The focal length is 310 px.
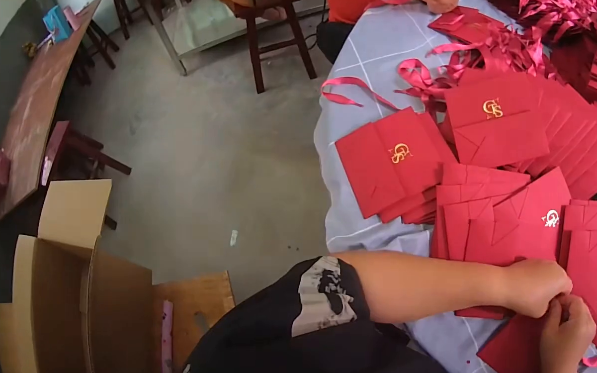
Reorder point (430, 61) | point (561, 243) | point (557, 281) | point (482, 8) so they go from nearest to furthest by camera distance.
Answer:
point (557, 281)
point (561, 243)
point (430, 61)
point (482, 8)

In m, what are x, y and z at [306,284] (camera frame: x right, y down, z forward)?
(0.004, 0.095, 0.289)

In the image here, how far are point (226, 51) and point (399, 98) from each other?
2.161m

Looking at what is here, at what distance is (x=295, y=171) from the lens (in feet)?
4.757

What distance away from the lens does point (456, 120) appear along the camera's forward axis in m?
0.413

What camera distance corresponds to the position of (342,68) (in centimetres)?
58.2

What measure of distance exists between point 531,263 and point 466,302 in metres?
0.102

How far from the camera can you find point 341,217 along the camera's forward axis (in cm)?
45.7

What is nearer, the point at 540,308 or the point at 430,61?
the point at 540,308

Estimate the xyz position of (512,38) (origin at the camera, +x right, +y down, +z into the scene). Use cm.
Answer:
(44.3, -32.2, 48.1)

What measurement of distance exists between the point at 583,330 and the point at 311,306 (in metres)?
0.332

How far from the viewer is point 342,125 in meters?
0.517

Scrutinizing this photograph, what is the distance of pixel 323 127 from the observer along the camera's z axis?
54.1cm

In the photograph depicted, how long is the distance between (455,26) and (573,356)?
2.198 feet

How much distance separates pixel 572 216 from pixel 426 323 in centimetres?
27.5

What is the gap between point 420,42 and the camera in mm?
571

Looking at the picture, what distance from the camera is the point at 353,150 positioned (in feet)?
1.560

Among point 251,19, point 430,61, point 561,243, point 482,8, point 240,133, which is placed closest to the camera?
point 561,243

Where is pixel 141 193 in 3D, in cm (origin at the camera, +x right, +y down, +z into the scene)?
(-97.4, 6.6, 169.5)

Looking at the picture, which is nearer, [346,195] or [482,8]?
[346,195]

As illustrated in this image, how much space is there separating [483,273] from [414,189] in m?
0.157

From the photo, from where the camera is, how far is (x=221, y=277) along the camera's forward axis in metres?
0.779

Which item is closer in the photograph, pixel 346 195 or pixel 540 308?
pixel 540 308
